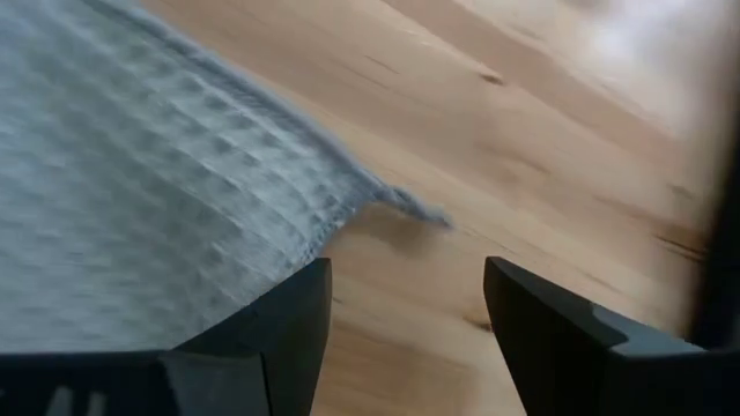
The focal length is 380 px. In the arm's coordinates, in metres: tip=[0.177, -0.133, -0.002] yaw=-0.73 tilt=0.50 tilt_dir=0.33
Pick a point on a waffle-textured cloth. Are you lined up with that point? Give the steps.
Waffle-textured cloth: at (180, 191)
Where the gripper would land: (395, 268)
Gap right in the image ~ -0.065 m
Gap up in the image ~ 0.023 m
Image right, in the arm's axes = (cos(yaw), sin(yaw)) = (cos(-0.73), sin(-0.73)) = (0.745, -0.667)
Image up, in the arm's axes = (-sin(yaw), cos(yaw)) = (0.667, 0.745)
Move = gap right * image right + gap up * image up = -0.065 * (0.745, -0.667) + 0.023 * (0.667, 0.745) = (-0.033, 0.060) m
Target = tip + move = (0.177, -0.133) + (-0.033, 0.060) = (0.144, -0.073) m
Distance to move = sqrt((-0.033)**2 + 0.060**2) = 0.068 m
Lined up (within 0.02 m)? 0.068 >= 0.02, so no
